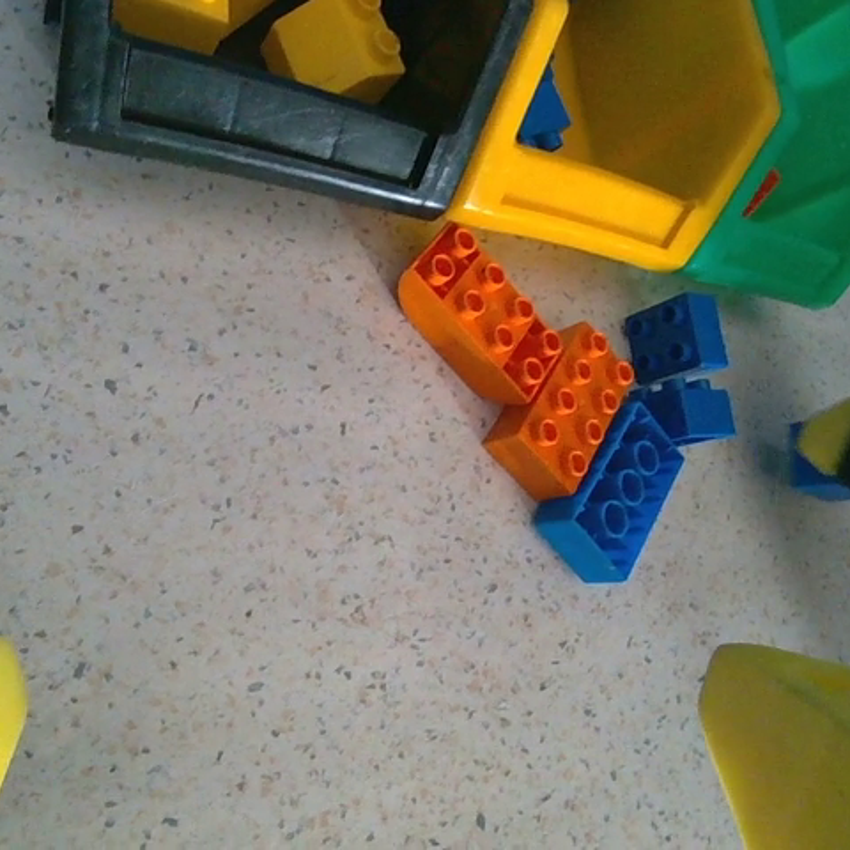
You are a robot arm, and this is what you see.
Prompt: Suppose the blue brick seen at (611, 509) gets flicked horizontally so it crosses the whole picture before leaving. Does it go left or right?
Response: Left

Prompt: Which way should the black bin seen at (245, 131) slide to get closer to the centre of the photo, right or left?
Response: Right

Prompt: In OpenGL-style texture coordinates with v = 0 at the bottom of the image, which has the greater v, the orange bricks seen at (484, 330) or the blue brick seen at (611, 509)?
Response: The orange bricks

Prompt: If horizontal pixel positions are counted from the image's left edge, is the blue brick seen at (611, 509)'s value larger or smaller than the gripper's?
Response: Larger

